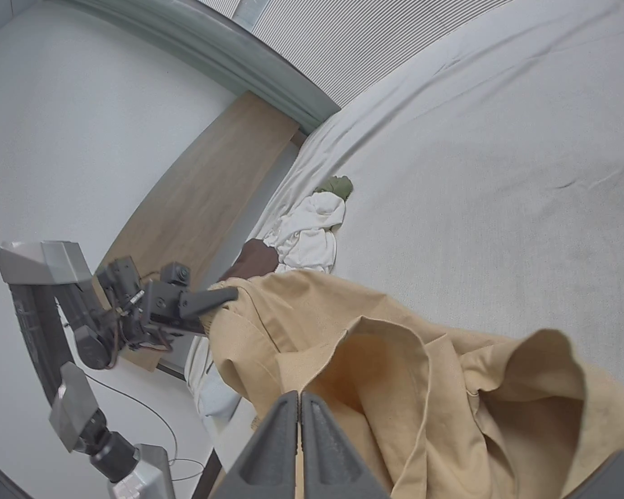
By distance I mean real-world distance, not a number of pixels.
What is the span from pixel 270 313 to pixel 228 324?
1.67 inches

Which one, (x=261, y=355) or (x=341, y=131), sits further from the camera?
(x=341, y=131)

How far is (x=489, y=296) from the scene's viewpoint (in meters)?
0.17

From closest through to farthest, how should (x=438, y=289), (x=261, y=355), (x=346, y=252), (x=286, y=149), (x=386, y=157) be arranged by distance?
(x=261, y=355) → (x=438, y=289) → (x=346, y=252) → (x=386, y=157) → (x=286, y=149)

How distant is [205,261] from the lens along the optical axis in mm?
930

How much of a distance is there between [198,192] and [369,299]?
0.99 metres

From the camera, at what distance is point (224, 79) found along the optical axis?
46.71 inches

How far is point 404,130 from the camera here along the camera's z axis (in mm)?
462

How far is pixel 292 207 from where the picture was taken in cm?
78.8

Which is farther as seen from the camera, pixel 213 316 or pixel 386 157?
pixel 386 157

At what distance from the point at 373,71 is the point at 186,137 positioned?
1008 millimetres

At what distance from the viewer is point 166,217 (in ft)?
2.89

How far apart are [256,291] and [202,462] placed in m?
1.23

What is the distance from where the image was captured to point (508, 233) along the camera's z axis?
0.613 ft

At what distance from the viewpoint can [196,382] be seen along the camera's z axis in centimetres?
62.0

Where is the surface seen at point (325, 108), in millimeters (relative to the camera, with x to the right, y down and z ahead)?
(85, -788, 1217)

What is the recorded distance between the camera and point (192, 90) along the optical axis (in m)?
1.12

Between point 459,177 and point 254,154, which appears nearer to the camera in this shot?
point 459,177

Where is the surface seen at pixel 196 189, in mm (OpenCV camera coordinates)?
(-513, -277, 973)

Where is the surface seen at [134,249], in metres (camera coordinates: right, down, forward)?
(-0.709, -0.012, 0.788)

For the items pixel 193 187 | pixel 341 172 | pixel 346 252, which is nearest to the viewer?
pixel 346 252

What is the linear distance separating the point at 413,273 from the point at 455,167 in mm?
165

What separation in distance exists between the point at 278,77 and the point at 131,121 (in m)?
0.79
